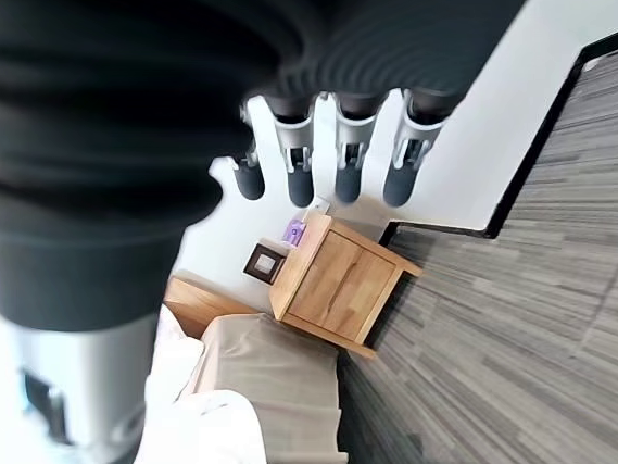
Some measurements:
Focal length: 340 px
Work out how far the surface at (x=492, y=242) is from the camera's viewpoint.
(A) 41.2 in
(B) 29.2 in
A

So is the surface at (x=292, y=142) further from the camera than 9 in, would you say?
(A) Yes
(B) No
B

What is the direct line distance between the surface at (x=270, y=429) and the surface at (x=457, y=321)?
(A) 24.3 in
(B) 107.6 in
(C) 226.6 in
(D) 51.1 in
A

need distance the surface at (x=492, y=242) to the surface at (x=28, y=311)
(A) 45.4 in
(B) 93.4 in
A

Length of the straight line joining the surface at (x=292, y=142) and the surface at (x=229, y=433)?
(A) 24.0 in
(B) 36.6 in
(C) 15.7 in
A

